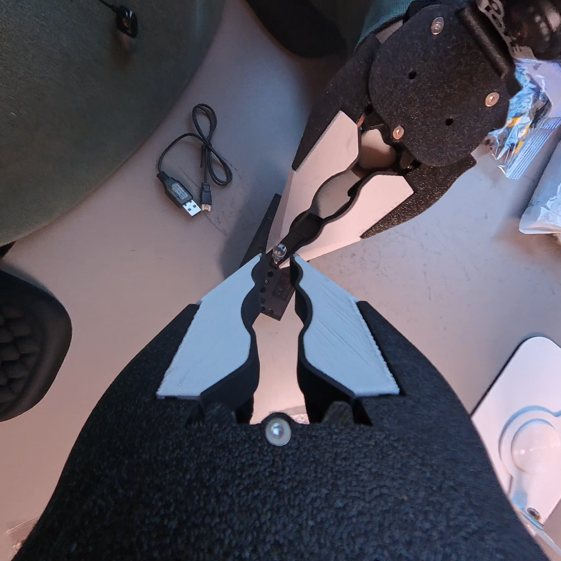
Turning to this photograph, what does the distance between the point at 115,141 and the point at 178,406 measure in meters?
0.243

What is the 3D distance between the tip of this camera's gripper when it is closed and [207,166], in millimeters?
134

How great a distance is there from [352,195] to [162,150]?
7.29 inches

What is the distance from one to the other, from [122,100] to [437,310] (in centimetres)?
36.4

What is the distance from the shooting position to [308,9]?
21.3 centimetres

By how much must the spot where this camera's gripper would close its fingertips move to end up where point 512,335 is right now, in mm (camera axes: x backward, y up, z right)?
(-124, -79, 273)

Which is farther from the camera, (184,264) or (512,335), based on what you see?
(512,335)

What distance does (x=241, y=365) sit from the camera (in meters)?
0.070

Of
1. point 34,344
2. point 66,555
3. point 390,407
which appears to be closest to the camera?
point 66,555

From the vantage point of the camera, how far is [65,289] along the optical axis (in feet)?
0.719

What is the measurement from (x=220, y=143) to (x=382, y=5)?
15.2 cm

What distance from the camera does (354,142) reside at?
13.8cm

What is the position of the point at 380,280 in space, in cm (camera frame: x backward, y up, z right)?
(-25.5, 0.0, 10.8)

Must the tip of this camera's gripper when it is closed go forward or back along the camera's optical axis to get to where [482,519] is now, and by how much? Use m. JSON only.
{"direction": "back", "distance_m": 0.112}

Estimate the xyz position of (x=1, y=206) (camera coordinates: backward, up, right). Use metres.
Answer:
(-0.185, 0.059, -0.220)

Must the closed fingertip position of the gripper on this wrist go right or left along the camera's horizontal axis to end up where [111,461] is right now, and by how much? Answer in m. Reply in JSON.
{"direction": "left", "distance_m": 0.036}

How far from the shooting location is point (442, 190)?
5.54 inches

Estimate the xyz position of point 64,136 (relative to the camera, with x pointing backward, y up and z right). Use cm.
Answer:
(-18.1, 11.1, -16.7)

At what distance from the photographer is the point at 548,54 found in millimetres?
73

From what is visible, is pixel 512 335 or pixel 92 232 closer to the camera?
pixel 92 232

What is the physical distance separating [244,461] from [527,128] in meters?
0.394

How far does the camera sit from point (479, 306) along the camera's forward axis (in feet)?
0.886

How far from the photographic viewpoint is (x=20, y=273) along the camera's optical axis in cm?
21.4

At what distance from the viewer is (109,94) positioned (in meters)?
0.184

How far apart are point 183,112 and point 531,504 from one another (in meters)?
0.587

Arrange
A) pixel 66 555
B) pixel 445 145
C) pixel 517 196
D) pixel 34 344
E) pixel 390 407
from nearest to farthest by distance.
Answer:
pixel 66 555
pixel 390 407
pixel 445 145
pixel 34 344
pixel 517 196
